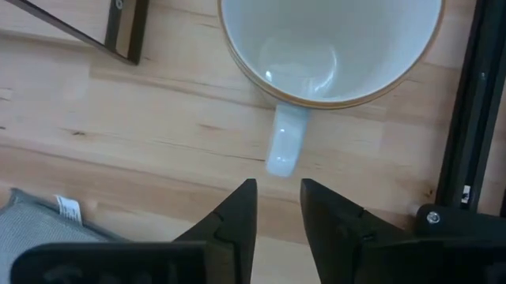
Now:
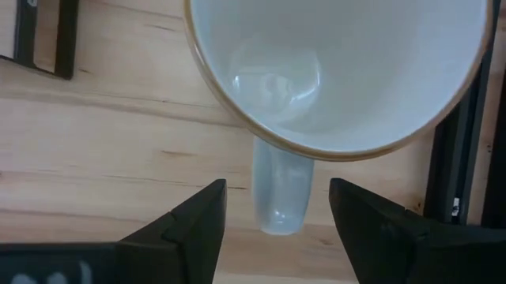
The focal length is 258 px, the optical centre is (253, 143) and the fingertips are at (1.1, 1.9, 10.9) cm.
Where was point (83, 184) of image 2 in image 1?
[136, 146]
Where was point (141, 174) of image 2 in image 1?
[181, 142]
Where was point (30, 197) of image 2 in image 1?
[99, 152]
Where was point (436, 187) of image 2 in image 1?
[448, 175]
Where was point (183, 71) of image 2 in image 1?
[222, 60]
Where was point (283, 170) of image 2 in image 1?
[281, 124]
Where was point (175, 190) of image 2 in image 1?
[206, 157]
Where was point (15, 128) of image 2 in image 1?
[96, 100]
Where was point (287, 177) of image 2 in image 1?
[283, 131]
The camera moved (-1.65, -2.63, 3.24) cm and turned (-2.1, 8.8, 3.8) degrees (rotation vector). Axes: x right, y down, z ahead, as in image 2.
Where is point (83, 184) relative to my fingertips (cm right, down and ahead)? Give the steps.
Match in image 1: (136, 146)
Lens distortion: small
With the camera's turn undone = (136, 146) rotated by (2.1, -8.8, -3.8) degrees = (84, 146)
Shift in y = 146 - 184 = -38 px
Pixels from centre = 146 - 143 = 3 px
Depth = (focal length * move down - pixels from centre * move ahead) / shift = (258 * (-2.63) - 3 * 3.24) / (-38) = (-678.54 - 9.72) / (-38) = -688.26 / (-38) = 18.1 cm
Right of the camera ≈ -12.1 cm
Down from the camera ≈ 2.9 cm
Offset = (right, down, depth) - fingertips = (-12.1, 2.9, 18.1) - (1.1, 1.9, 10.9) = (-13.2, 1.0, 7.2) cm
Between the fingers? no
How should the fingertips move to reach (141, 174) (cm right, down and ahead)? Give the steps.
Match in image 1: (181, 142)
Lens distortion: small
With the camera's turn undone = (181, 142) rotated by (2.1, -8.8, -3.8) degrees = (136, 139)
Shift in y = 139 - 174 = -35 px
Pixels from centre = 139 - 143 = -4 px
Depth = (focal length * move down - pixels from centre * move ahead) / shift = (258 * (-2.63) - (-4) * 3.24) / (-35) = (-678.54 - (-12.96)) / (-35) = -665.58 / (-35) = 19.0 cm
Right of the camera = (x - centre x) * depth / focal length = (141 - 253) * 19.0 / 258 = -8.2 cm
Down from the camera = (y - centre y) * depth / focal length = (174 - 143) * 19.0 / 258 = 2.3 cm
Offset = (right, down, depth) - fingertips = (-8.2, 2.3, 19.0) - (1.1, 1.9, 10.9) = (-9.3, 0.4, 8.1) cm
Between the fingers? no
